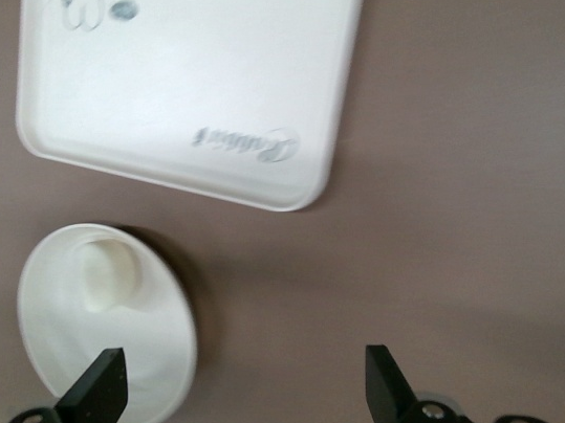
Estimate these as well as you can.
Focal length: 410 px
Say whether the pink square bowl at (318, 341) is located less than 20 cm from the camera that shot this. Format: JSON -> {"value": null}
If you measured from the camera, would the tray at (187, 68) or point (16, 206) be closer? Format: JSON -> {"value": "tray at (187, 68)"}
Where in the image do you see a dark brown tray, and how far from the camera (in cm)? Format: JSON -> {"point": null, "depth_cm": null}
